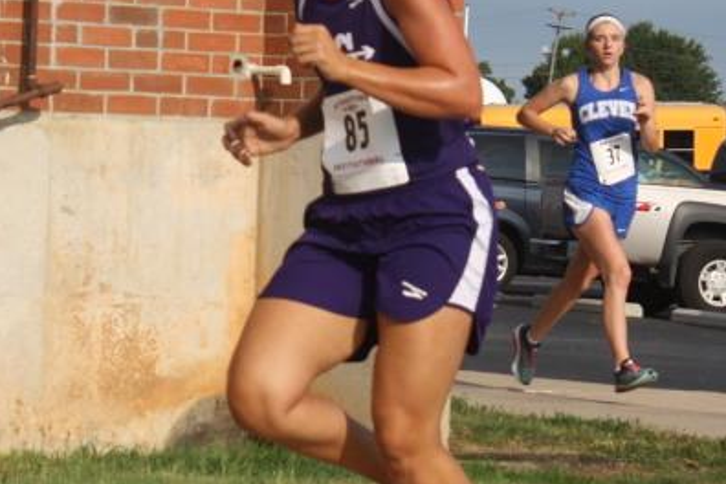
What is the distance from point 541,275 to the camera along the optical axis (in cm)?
2829

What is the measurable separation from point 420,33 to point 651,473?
463 cm

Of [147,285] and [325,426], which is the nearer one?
[325,426]

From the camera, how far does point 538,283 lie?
29388 mm

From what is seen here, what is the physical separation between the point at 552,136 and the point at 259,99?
2.61 metres

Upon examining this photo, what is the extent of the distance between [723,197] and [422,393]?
800 inches

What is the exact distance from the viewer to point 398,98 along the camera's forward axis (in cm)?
584

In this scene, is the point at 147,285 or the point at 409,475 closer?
the point at 409,475

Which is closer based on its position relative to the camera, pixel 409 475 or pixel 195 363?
pixel 409 475

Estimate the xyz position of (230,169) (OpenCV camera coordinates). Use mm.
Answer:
(-510, -278, 10298)

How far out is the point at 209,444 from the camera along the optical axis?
10285mm

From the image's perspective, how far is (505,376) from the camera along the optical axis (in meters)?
15.7

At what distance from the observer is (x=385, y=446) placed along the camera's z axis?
606cm

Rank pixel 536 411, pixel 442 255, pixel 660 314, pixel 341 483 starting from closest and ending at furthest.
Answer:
pixel 442 255
pixel 341 483
pixel 536 411
pixel 660 314

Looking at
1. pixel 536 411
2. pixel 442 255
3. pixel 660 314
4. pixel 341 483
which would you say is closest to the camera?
pixel 442 255

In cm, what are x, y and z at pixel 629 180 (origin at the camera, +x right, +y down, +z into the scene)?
(125, -29, 1266)

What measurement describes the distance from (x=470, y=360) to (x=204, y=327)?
23.0ft

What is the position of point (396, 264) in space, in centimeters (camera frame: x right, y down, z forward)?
(8, 5, 606)

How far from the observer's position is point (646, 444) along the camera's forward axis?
11.3 meters

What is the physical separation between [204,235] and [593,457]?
6.09 feet

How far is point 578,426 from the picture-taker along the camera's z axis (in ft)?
39.2

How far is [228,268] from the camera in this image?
1033 centimetres

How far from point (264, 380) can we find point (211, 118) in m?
4.41
